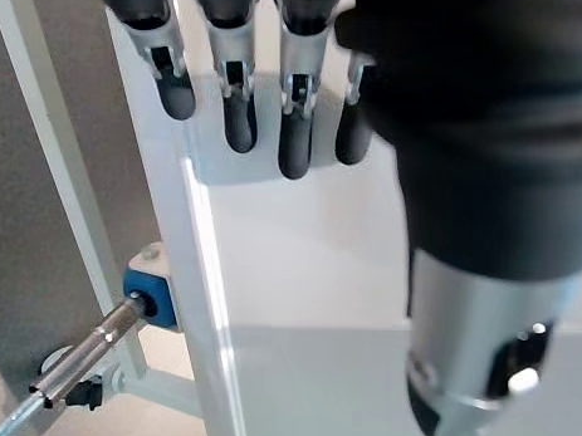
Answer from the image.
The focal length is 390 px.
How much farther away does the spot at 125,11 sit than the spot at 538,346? The depth offset of the spot at 125,11 relative to the spot at 538,346 is 3.8 cm.
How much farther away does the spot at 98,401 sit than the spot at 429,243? The depth offset of the spot at 98,401 relative to the spot at 429,243 is 46.6 cm.
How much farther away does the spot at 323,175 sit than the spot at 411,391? The depth offset of the spot at 323,175 relative to the spot at 411,391 is 7.3 cm.
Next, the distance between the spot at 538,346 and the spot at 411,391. As the crow flies, the spot at 538,346 to the spot at 411,391 is 2.8 cm.
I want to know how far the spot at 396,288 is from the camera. The estimated depth of the spot at 396,288 from the camera is 16.2 cm.
